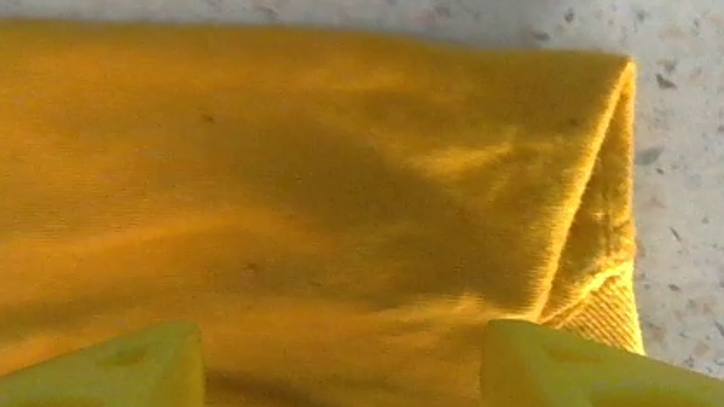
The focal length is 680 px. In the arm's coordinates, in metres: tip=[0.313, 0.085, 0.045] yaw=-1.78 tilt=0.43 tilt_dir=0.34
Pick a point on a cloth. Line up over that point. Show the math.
Cloth: at (7, 196)
Going straight down, the gripper lands at: (383, 275)
Gap right in the picture: about -0.080 m
Gap up in the picture: about 0.011 m
Picture right, in the arm's axes = (cos(yaw), sin(yaw)) = (cos(-1.78), sin(-1.78)) = (-0.208, -0.978)
Picture up, in the arm's axes = (-sin(yaw), cos(yaw)) = (0.978, -0.208)
Move = gap right * picture right + gap up * picture up = -0.080 * (-0.208, -0.978) + 0.011 * (0.978, -0.208) = (0.027, 0.076) m
Goal = tip + move = (0.313, 0.085) + (0.027, 0.076) = (0.340, 0.161) m
Length of the move = sqrt(0.027^2 + 0.076^2) = 0.081 m
Lined up before moving (within 0.02 m)? 0.081 >= 0.02, so no
